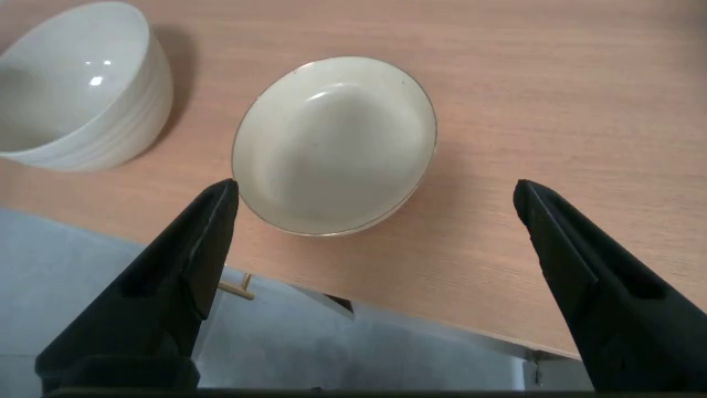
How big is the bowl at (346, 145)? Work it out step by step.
Real size ≈ 13.3 cm
Endpoints: (233, 145), (434, 145)
Size in pixels = 434 − 233 = 201 px
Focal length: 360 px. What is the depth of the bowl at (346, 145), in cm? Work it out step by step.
Distance from the camera = focal length × real size / size in pixels = 360 × 13.3 / 201 = 23.8 cm
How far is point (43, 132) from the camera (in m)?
0.290
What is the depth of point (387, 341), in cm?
90.7
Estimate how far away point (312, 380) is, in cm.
90.7
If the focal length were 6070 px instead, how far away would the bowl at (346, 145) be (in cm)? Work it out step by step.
Distance from the camera = focal length × real size / size in pixels = 6070 × 13.3 / 201 = 401.6 cm
